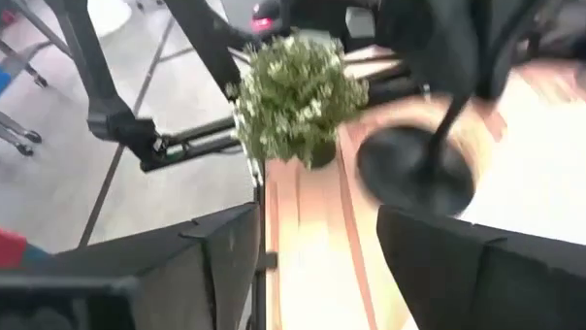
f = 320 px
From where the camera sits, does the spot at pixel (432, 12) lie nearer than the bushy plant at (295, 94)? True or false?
true

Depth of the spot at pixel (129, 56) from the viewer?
It's 342 cm away.

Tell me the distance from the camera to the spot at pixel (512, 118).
Depth: 47 cm.

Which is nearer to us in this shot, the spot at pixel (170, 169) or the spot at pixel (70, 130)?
Going with the spot at pixel (170, 169).

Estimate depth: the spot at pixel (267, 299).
It's roughly 44 cm from the lens.

